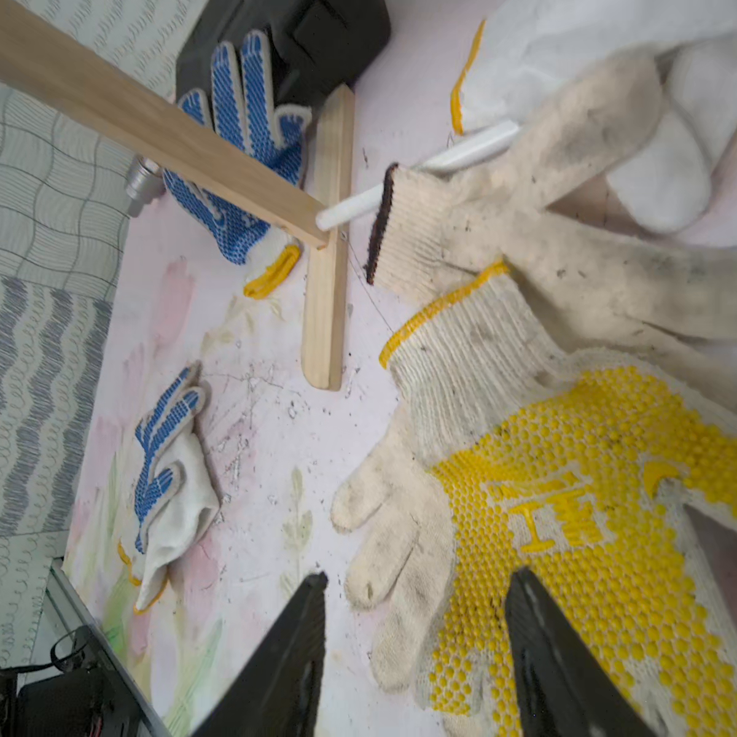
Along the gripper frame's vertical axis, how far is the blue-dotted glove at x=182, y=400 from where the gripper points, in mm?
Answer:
Shift 124mm down.
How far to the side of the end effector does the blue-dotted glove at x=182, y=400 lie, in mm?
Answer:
Best guess: 226mm left.
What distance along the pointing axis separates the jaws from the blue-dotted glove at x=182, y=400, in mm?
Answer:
278mm along the approach axis.
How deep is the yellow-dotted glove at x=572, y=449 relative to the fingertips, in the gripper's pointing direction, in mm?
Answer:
Looks like 55mm.
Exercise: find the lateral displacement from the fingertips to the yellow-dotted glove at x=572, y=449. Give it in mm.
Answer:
I'd say 55mm right.
